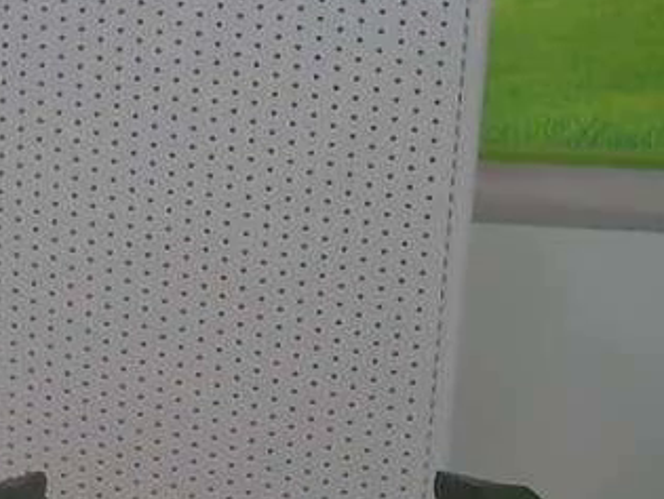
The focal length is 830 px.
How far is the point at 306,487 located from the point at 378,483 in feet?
0.208

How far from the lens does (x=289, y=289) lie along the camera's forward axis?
729mm

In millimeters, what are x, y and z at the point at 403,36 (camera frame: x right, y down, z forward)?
(57, -177, 722)

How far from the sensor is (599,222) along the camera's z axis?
1228 mm

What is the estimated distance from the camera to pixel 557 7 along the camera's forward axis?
120.9 cm

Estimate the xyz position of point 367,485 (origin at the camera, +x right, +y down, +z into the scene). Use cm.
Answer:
(3.1, 21.0, 74.2)

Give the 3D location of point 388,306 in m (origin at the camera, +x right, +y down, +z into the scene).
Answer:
(0.047, 0.050, 0.734)

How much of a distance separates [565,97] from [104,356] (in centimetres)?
77.7

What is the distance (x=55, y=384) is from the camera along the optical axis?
72.4cm

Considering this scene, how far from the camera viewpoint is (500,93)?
3.934ft

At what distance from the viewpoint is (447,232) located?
2.410 feet

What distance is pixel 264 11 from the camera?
715 mm

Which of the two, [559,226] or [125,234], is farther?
[559,226]

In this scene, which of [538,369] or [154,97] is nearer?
[154,97]

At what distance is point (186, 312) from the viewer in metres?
0.726

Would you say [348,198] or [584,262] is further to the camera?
[584,262]

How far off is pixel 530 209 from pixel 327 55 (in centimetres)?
58.5

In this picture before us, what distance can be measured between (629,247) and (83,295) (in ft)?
2.662

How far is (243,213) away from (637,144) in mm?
709

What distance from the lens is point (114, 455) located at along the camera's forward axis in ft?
2.397

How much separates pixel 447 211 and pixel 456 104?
0.295 feet
